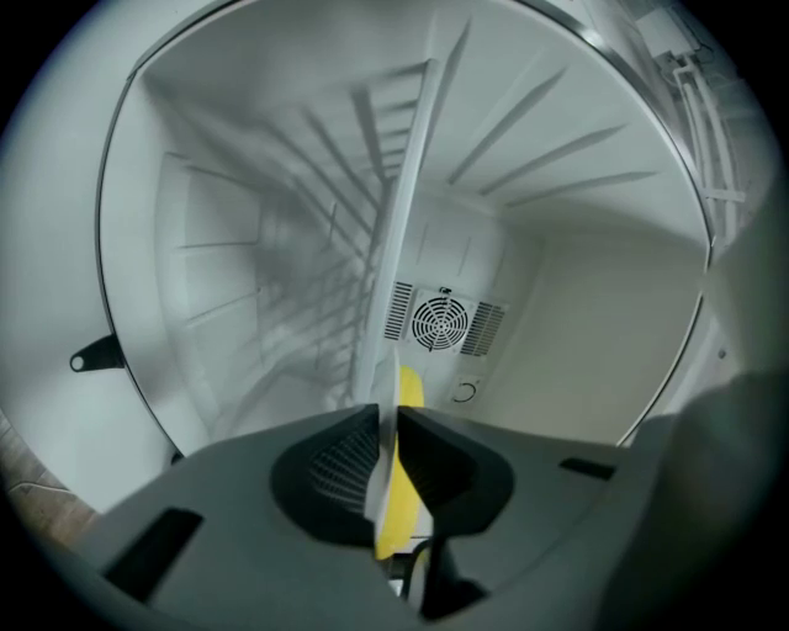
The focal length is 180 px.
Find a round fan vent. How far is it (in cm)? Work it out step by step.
Position in the image: (439, 325)
Edges: (412, 323), (467, 323)
Size in the image = 467 - 412 = 55 px
Actual size: about 8.0 cm
Distance = focal length * actual size / size in the image = 180 * 8.0 / 55 = 26.2 cm
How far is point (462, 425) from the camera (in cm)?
7.3
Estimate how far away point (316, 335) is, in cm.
27.7
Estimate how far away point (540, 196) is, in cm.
13.2
